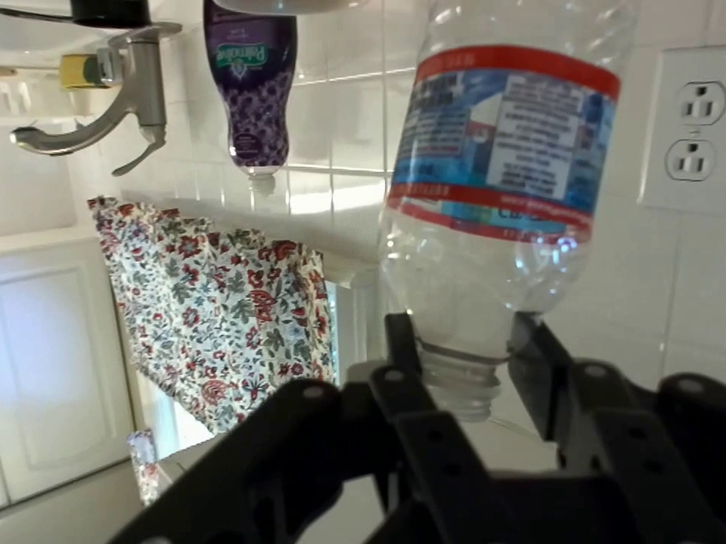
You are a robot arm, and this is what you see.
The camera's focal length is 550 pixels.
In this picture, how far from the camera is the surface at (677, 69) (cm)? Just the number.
38.7

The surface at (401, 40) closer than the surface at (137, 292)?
yes

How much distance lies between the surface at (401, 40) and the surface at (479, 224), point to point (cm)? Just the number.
51.6

